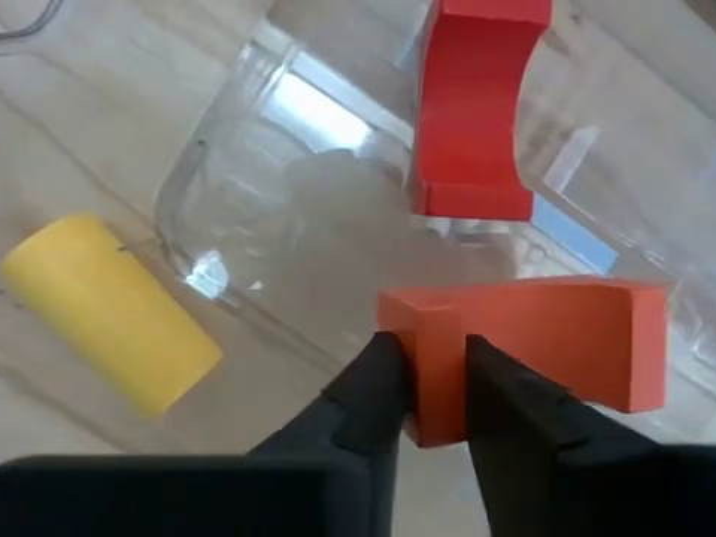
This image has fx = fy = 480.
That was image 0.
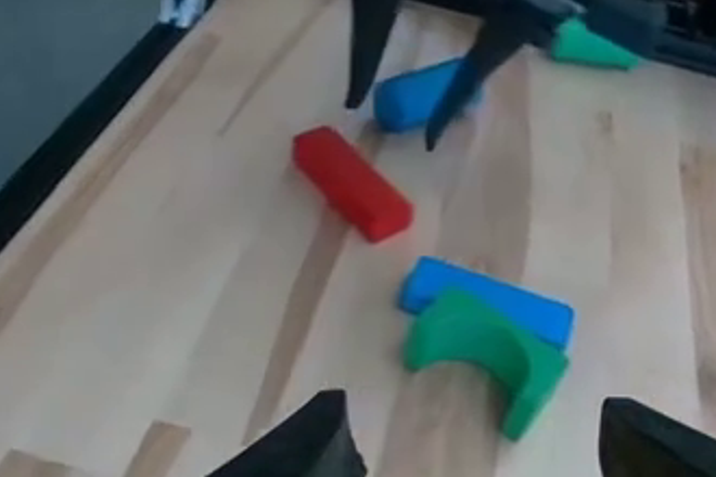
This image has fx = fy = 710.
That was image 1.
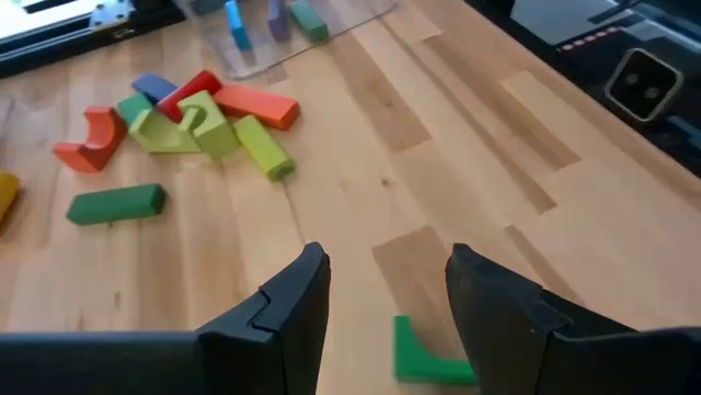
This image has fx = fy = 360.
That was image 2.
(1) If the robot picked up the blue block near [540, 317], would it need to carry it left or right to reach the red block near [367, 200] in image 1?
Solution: left
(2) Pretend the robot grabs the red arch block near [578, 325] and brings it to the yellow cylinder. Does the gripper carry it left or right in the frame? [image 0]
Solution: left
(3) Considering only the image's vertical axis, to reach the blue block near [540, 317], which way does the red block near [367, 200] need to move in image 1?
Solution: down
